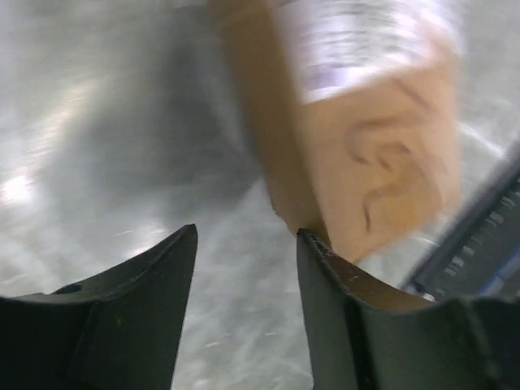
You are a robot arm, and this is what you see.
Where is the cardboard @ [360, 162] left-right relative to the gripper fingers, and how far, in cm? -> Right by 5 cm
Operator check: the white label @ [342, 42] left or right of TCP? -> Right
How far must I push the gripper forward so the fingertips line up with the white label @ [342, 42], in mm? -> 25 mm
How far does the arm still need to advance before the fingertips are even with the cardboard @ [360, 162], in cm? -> 1 cm
